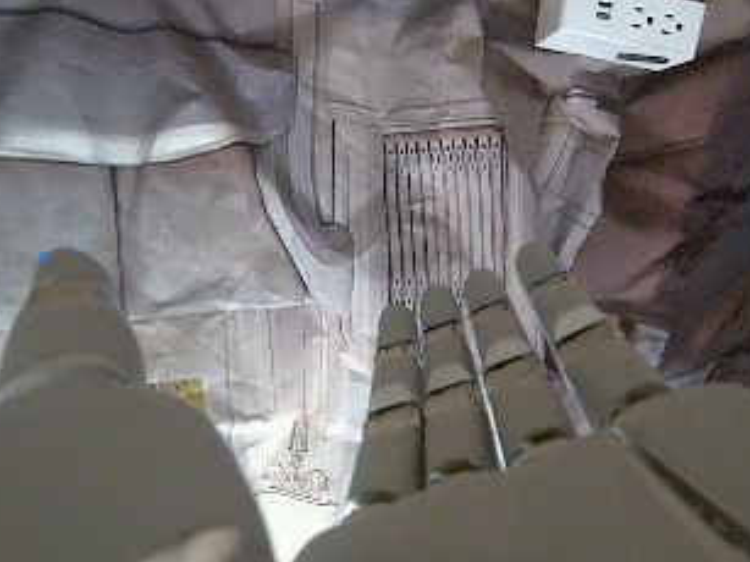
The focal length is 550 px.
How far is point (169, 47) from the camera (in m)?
0.54
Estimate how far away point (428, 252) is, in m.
0.58
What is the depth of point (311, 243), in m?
0.55
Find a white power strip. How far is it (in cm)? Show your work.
Location: (624, 13)
Edges: (537, 6), (700, 38)
Span in the image = √((700 − 537)² + (38 − 6)²) = 166 px
Actual span ≈ 15.4 cm
Distance = focal length × actual span / span in the image = 550 × 15.4 / 166 = 51.0 cm
